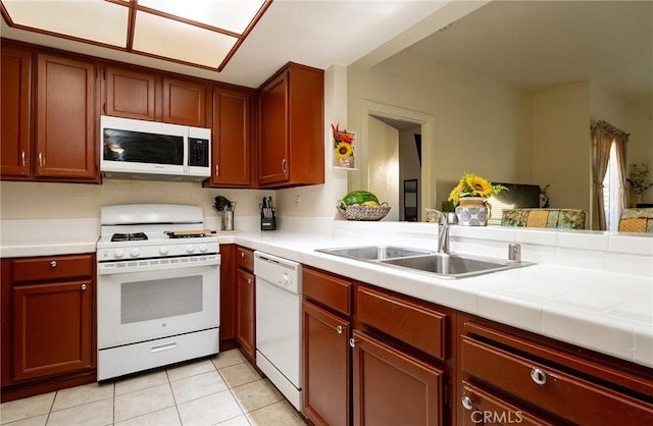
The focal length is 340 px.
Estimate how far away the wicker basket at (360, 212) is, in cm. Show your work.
Edge pixels: (338, 210), (390, 208)
Physical size ≈ 36.2 cm
Size in the image = √((390 - 338)² + (210 - 208)²) = 52 px
Depth = focal length · physical size / size in the image = 340 · 36.2 / 52 = 236.7 cm
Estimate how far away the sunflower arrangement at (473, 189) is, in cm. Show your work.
Edge pixels: (447, 200), (506, 187)
Physical size ≈ 30.0 cm
Size in the image = √((506 - 447)² + (200 - 187)²) = 60 px
Depth = focal length · physical size / size in the image = 340 · 30.0 / 60 = 170.0 cm
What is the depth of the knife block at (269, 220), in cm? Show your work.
Edge pixels: (268, 207), (268, 230)
Physical size ≈ 21.6 cm
Size in the image = 230 - 207 = 23 px
Depth = focal length · physical size / size in the image = 340 · 21.6 / 23 = 319.3 cm
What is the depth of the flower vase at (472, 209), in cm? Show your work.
Edge pixels: (455, 211), (489, 211)
Physical size ≈ 16.1 cm
Size in the image = 489 - 455 = 34 px
Depth = focal length · physical size / size in the image = 340 · 16.1 / 34 = 161.0 cm
